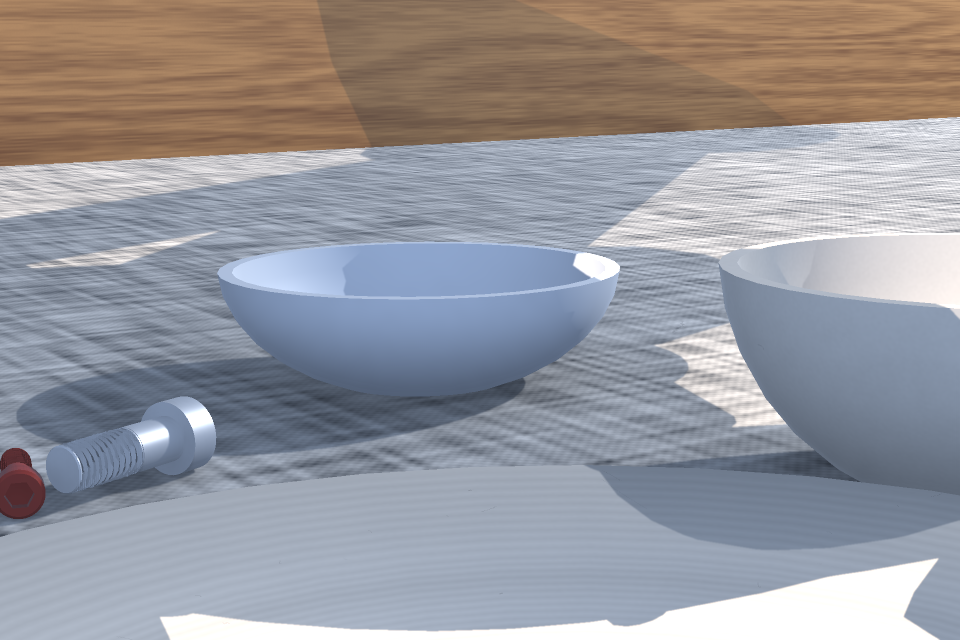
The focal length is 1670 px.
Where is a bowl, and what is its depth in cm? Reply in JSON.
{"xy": [419, 328], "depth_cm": 31.1}
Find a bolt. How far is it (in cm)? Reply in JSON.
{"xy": [19, 485], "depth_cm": 25.4}
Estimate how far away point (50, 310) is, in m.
0.44
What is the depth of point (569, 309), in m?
0.32
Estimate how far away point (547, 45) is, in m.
1.09
